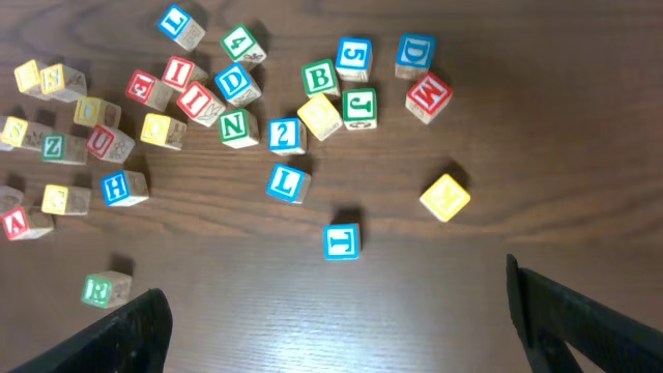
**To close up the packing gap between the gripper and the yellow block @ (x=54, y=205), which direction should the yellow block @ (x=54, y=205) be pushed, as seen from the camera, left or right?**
right

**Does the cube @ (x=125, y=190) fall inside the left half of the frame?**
yes

